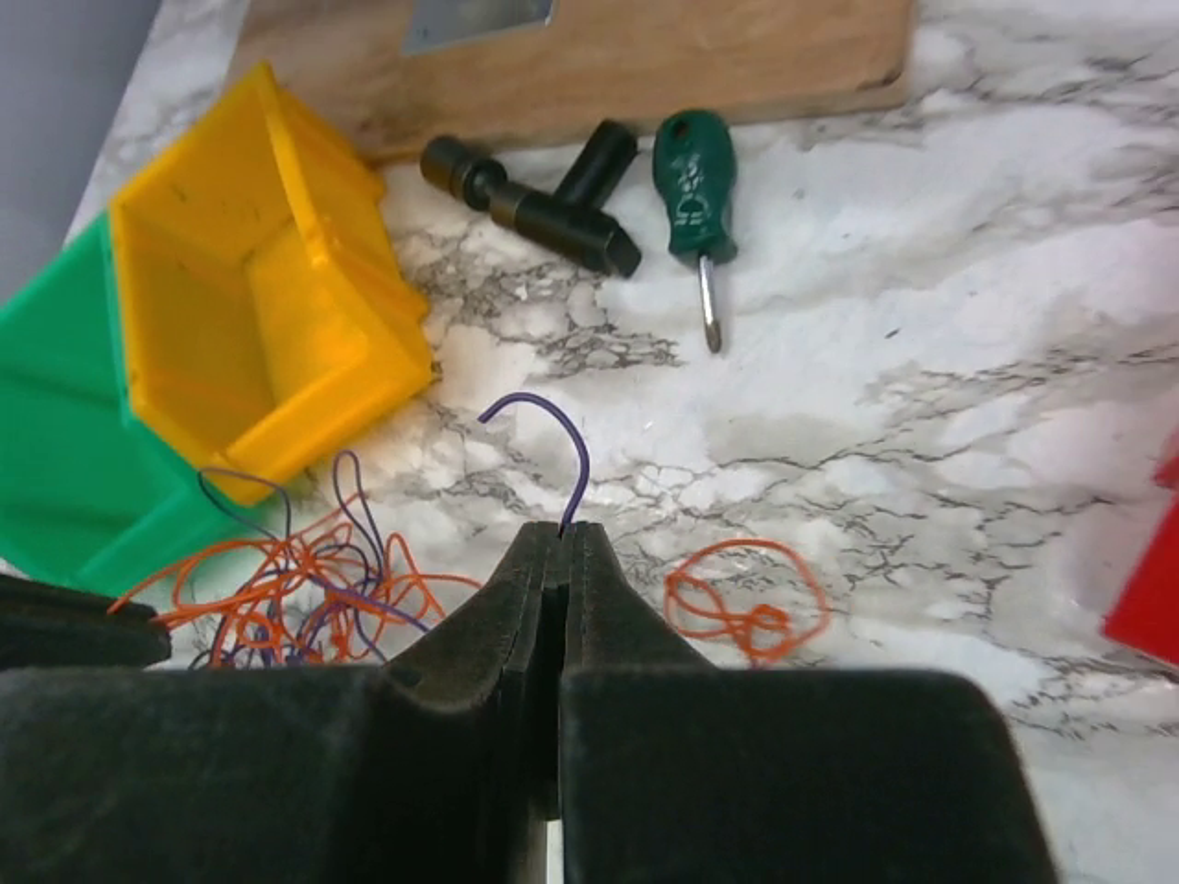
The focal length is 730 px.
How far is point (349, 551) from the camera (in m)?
0.350
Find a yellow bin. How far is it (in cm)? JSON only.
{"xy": [271, 314], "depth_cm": 41.5}
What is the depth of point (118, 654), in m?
0.217
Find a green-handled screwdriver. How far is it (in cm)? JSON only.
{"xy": [693, 146], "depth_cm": 27.9}
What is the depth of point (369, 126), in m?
0.405
